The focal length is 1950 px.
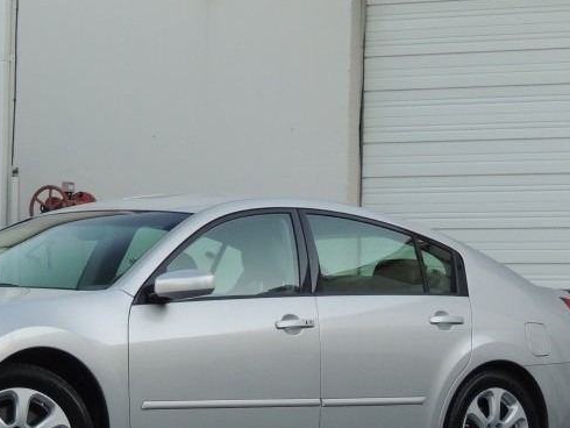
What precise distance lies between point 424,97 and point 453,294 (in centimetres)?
547

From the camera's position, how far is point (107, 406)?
870 cm

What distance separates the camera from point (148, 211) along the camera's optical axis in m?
9.66

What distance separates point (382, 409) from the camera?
966cm

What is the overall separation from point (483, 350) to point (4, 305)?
106 inches

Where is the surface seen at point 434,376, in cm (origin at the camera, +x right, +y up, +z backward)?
(75, -81, -983)

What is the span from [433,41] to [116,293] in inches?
275

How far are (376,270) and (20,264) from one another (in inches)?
71.4

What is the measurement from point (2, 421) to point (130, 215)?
164cm

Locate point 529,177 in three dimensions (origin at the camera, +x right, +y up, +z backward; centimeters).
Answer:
(187, 28, -1501)

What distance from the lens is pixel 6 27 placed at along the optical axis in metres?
16.7

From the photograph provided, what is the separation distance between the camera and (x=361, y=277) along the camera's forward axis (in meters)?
9.82

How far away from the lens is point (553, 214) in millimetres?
14917

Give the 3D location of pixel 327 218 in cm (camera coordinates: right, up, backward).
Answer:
(21, -2, -991)

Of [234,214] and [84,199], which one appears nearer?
[234,214]

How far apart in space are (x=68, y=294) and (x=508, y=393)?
2.61 metres

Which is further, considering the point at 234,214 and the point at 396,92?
the point at 396,92

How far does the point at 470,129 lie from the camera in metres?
15.2

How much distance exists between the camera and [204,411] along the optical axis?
9059 millimetres

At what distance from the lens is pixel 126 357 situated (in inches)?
345
